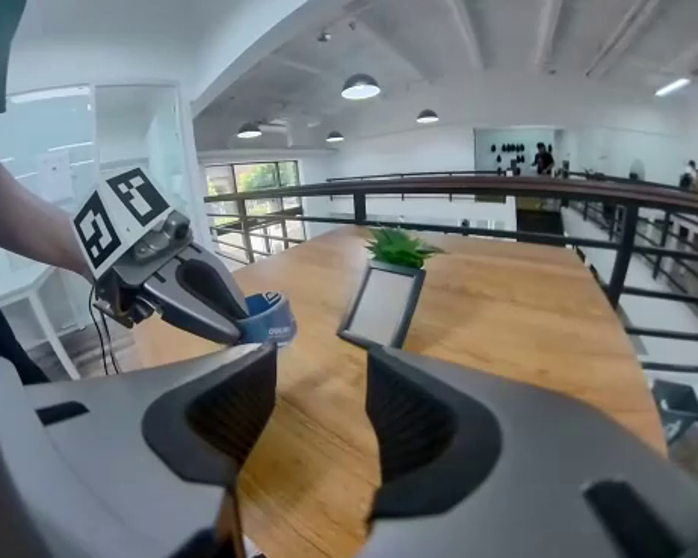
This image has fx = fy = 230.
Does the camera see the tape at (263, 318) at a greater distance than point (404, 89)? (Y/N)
N
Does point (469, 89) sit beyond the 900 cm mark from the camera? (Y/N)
N
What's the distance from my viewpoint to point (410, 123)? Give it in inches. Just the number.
186.8
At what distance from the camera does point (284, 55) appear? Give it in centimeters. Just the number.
262.1
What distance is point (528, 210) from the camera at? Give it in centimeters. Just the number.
382.3
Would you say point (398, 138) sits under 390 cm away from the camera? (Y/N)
N
